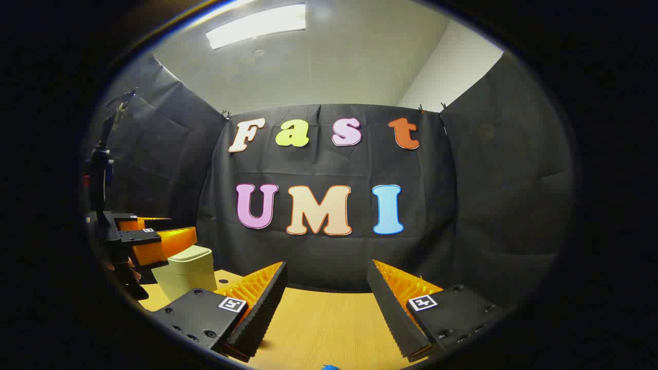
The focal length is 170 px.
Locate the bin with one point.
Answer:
(186, 270)

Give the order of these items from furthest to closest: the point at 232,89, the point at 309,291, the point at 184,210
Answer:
the point at 232,89, the point at 184,210, the point at 309,291

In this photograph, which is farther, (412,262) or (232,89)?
(232,89)

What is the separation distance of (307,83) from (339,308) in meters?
2.60

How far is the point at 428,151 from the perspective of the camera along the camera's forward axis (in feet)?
3.01

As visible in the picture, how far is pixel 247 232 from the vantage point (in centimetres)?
92.9

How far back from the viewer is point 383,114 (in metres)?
1.04

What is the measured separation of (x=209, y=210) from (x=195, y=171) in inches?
14.02

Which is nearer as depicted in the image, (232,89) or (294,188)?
(294,188)

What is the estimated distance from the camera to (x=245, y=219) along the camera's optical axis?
0.95 meters

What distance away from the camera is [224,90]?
1452 millimetres

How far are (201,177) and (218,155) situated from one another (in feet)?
0.79

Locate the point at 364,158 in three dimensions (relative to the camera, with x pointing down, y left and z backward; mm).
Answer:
(-291, -239, -960)

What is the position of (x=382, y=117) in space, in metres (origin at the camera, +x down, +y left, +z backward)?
(-0.687, -0.419, -1.032)

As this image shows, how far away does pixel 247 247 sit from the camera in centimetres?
90.6

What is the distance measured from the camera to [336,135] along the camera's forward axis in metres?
1.03

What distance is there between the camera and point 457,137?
0.83m

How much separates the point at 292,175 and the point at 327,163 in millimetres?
225
